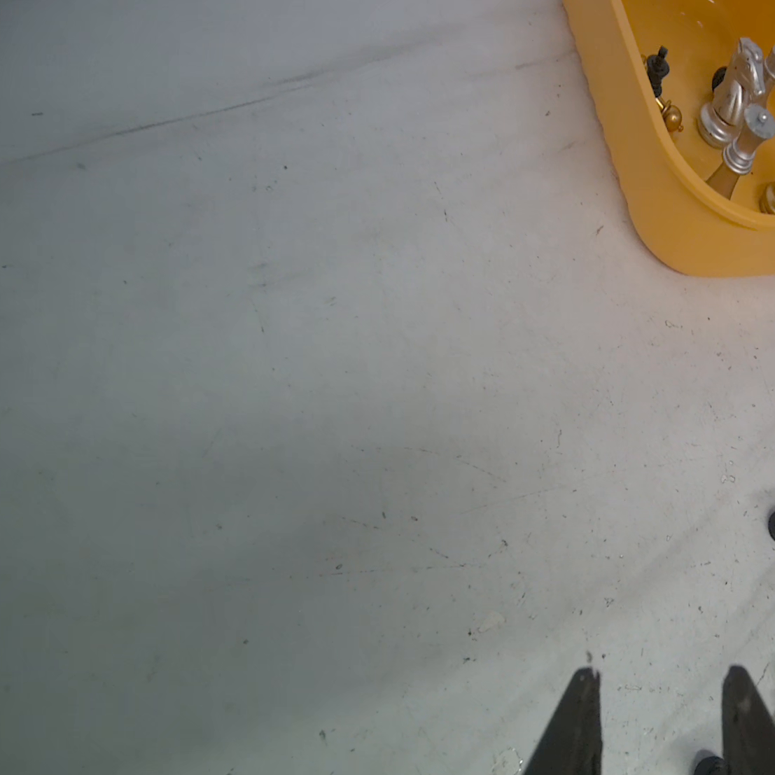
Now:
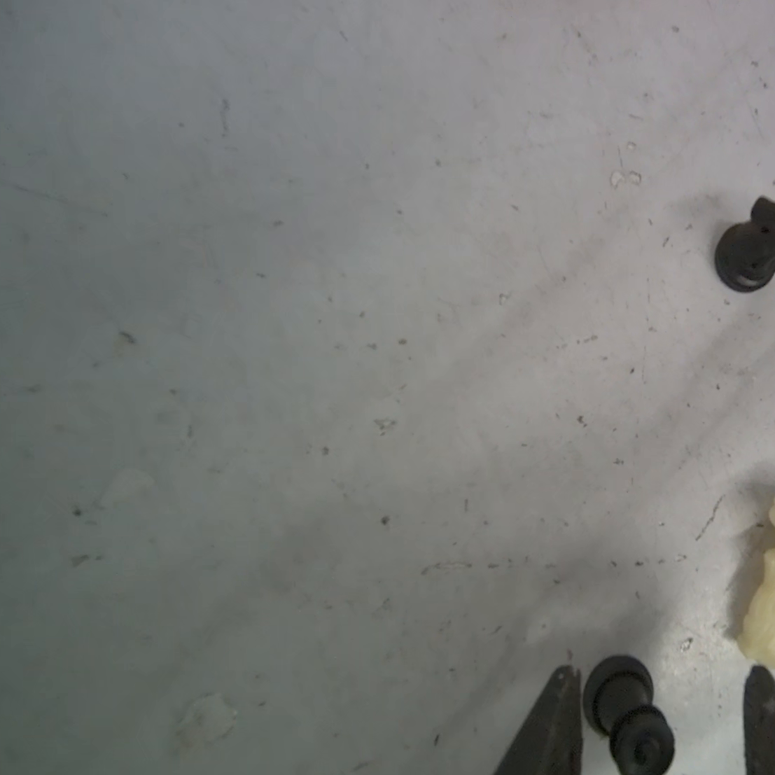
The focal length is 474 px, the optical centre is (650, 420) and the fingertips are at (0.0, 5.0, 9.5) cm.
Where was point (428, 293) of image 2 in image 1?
[634, 531]
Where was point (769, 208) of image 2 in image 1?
out of view
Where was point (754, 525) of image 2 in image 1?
out of view
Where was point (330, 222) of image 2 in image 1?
[596, 492]
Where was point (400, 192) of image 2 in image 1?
[627, 479]
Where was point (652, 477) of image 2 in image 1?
[733, 647]
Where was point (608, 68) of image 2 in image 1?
[722, 423]
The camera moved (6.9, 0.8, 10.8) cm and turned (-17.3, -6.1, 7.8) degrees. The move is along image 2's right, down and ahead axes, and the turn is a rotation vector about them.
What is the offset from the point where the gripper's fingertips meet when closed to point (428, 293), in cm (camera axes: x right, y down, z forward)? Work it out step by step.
Same point in image 1: (634, 531)
Lens distortion: small
Without the rotation = (634, 531) rotated by (17.3, 6.1, -7.8) degrees = (690, 384)
Parallax in x = 690 - 428 = 262 px
Pixels from centre = 690 - 650 = 40 px
Depth = (focal length × move right - pixels from centre × move ahead) / parallax = (474 × 6.9 - 40 × 10.8) / 262 = (3270.6 - 432) / 262 = 2838.6 / 262 = 10.8 cm
Right of the camera ≈ -5.1 cm
Down from the camera ≈ -2.7 cm
Offset = (right, down, depth) - fingertips = (-5.1, -2.7, 10.8) - (0.0, 5.0, 9.5) = (-5.1, -7.7, 1.3) cm
Is that point where the fingertips would close? no
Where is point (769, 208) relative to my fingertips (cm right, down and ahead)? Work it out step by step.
Same point in image 1: out of view, so can't triangulate
Estimated depth ≈ 11.0 cm
Right of the camera ≈ 2.7 cm
Down from the camera ≈ -4.6 cm
Offset = (right, down, depth) - fingertips = (2.7, -4.6, 11.0) - (0.0, 5.0, 9.5) = (2.7, -9.6, 1.5) cm
Is that point where the fingertips would close? no
